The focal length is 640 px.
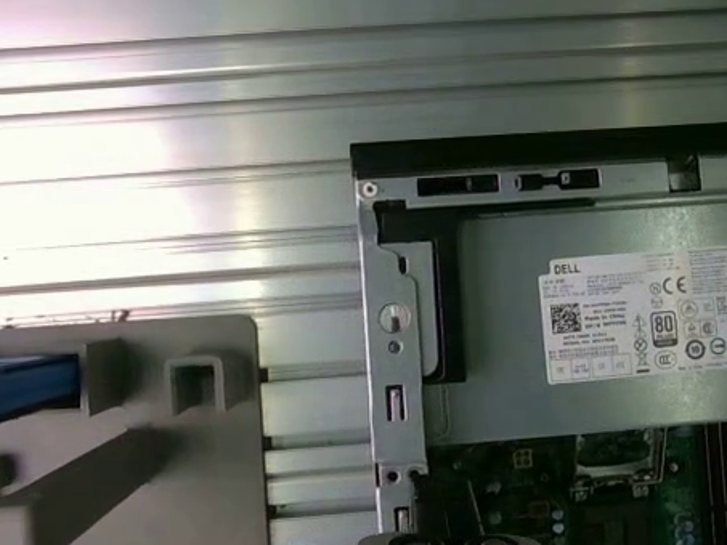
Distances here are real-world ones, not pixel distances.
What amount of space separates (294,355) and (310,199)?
9.2 centimetres

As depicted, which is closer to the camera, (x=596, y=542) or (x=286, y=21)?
(x=596, y=542)

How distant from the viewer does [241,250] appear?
0.377m

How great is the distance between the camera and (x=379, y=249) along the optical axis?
202mm

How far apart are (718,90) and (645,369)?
0.247m

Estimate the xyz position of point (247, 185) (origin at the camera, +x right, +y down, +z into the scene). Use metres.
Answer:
(-0.068, -0.052, 0.378)

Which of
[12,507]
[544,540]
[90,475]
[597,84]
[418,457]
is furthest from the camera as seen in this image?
[597,84]

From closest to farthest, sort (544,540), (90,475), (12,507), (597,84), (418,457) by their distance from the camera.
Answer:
(418,457) < (12,507) < (90,475) < (544,540) < (597,84)

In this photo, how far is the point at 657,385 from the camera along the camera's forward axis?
0.698 ft

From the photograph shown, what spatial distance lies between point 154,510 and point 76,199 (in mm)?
186

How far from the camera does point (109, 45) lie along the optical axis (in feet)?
1.255

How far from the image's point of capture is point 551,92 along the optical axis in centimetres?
37.5

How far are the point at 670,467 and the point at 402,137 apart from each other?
245 mm

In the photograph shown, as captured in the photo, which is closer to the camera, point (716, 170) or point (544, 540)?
point (716, 170)

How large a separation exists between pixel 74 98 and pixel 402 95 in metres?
0.194

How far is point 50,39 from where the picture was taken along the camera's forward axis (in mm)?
384

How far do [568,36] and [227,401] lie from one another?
0.290 meters

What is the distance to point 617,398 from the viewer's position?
0.699 ft

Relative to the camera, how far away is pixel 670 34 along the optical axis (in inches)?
14.71

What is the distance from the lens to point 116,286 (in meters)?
0.379

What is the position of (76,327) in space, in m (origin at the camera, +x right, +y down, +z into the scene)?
(-0.165, 0.032, 0.375)

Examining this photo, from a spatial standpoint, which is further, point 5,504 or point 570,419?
point 5,504

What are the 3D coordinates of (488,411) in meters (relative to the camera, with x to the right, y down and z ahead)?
(0.043, 0.047, 0.214)
